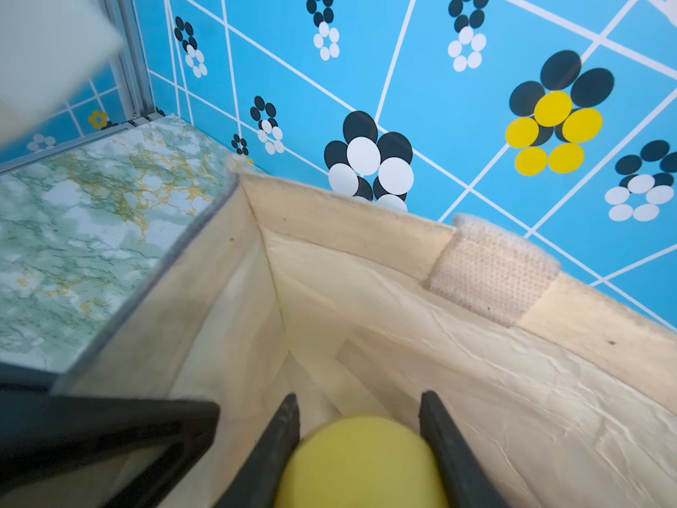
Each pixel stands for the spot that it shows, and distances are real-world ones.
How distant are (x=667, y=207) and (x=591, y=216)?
0.07 meters

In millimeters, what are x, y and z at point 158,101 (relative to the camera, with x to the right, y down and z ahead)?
(-350, -277, 559)

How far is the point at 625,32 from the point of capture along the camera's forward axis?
0.793ft

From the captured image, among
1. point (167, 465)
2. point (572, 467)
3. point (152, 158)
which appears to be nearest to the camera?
point (167, 465)

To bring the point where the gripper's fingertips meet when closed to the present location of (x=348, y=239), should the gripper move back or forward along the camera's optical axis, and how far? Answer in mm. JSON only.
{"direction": "forward", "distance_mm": 36}

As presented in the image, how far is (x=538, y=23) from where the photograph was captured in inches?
10.41

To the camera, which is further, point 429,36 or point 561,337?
point 429,36

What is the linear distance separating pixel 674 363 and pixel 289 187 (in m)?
0.16

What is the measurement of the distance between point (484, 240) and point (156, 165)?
0.51 meters

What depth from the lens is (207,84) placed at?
483 mm

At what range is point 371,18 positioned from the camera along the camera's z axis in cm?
32.6

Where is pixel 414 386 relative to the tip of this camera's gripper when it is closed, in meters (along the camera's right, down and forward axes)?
(0.054, 0.043, 0.116)

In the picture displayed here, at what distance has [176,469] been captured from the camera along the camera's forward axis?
9.1cm

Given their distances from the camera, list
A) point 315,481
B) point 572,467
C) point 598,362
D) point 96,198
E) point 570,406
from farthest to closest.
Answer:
point 96,198 → point 572,467 → point 570,406 → point 598,362 → point 315,481

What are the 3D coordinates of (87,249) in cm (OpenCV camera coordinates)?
(-30.4, -0.5, 35.5)

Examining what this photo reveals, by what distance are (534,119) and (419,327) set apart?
0.29 metres

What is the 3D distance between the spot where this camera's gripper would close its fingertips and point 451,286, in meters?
0.07

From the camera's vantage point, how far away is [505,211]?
38.2 centimetres

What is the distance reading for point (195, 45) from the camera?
1.475 feet

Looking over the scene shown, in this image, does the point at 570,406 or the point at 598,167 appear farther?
the point at 598,167

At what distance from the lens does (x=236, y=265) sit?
12.0 centimetres

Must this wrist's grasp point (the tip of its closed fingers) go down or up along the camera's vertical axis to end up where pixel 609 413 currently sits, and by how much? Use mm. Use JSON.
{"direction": "down", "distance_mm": 20}

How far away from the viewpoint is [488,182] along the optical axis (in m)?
0.37

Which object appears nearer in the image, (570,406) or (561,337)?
(561,337)

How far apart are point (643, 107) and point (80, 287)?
61.5 centimetres

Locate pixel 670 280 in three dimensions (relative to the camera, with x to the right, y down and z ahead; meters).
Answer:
(0.414, 0.031, 0.337)

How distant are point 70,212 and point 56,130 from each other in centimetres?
19.8
